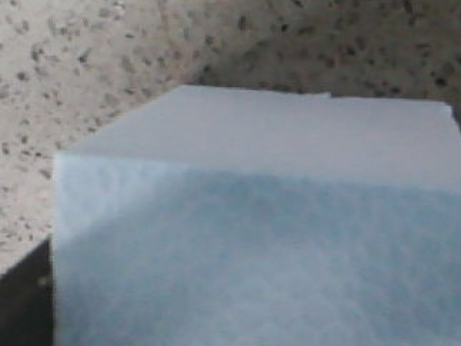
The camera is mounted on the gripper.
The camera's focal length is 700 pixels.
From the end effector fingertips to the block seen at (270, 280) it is 2.1 centimeters.
